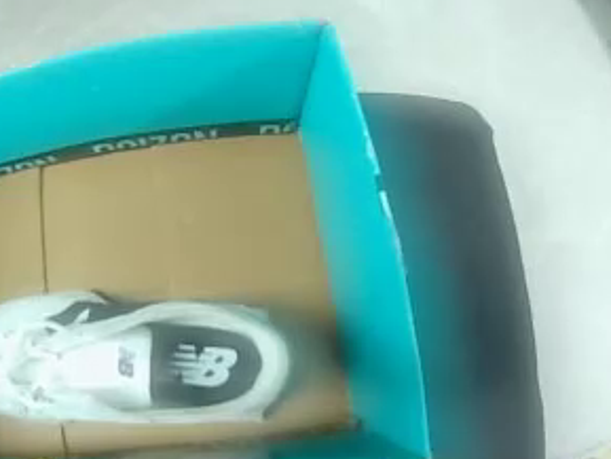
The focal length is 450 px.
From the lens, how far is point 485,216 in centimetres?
43.9

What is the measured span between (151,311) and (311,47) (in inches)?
8.66

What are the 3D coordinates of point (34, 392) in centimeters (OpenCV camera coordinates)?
(-18.5, 10.9, 25.1)

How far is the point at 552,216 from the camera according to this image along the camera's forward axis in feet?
1.575

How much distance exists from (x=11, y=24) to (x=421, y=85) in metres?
0.497

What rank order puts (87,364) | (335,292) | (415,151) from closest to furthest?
1. (87,364)
2. (335,292)
3. (415,151)

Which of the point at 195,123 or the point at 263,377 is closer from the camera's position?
the point at 263,377

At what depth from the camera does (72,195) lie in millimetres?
375

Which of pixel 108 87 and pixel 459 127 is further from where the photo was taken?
pixel 459 127

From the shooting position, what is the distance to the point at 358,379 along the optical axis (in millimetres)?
336

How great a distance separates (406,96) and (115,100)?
0.982ft

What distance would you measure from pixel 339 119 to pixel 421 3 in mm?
353

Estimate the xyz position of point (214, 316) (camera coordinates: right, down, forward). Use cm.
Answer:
(-6.4, 6.1, 30.5)

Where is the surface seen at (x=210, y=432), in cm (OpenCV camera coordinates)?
(-7.6, 16.8, 33.6)

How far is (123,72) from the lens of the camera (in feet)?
0.939

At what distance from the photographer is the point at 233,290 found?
0.374 metres

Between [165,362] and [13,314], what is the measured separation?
13.6 centimetres

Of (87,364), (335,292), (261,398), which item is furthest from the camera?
(335,292)

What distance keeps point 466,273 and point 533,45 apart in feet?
1.282

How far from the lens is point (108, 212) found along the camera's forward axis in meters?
0.376

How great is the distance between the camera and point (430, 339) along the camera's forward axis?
39.4 centimetres

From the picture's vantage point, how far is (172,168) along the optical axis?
0.396 meters
